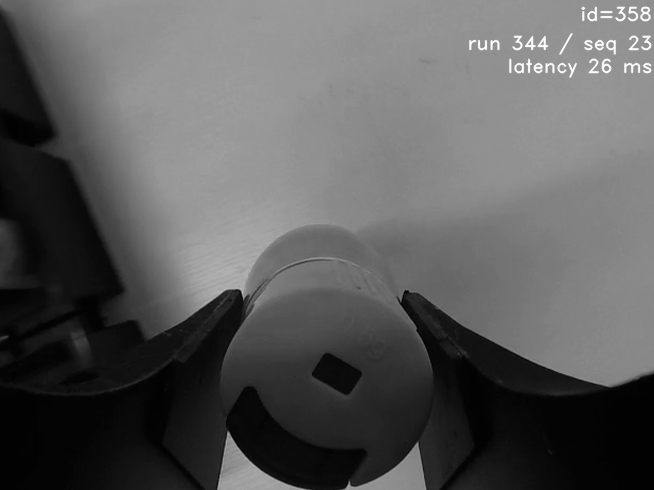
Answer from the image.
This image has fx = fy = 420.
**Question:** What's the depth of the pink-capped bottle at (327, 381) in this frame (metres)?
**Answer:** That's 0.09 m.

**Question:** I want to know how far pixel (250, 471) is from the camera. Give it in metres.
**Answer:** It's roughly 0.28 m from the lens.

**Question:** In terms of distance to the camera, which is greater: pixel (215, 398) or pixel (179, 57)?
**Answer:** Pixel (179, 57) is further.

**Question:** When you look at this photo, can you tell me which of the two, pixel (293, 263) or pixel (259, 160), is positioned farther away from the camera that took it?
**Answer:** pixel (259, 160)

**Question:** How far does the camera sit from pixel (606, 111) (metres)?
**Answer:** The depth is 0.28 m.

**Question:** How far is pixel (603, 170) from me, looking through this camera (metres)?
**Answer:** It's 0.28 m away.

